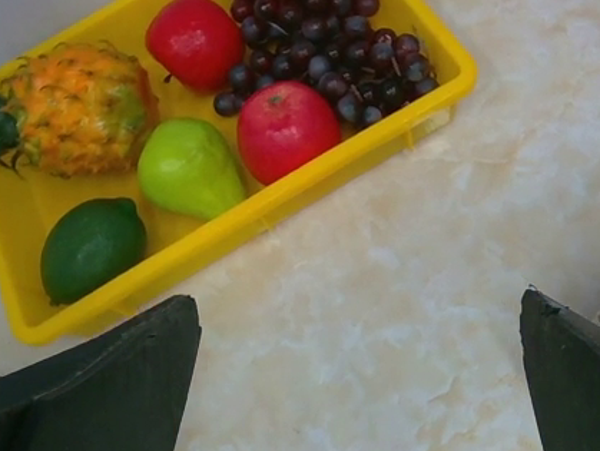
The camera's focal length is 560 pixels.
[request] please estimate depth for the surface at x=553, y=417
Answer in m.
[reply] 0.115
[request] please estimate depth for the surface at x=166, y=192
Answer in m.
[reply] 0.422
[request] please estimate depth for the surface at x=500, y=348
Answer in m.
[reply] 0.370
[request] please estimate depth for the surface at x=268, y=367
Answer in m.
[reply] 0.408
[request] please estimate depth for the surface at x=113, y=17
Answer in m.
[reply] 0.492
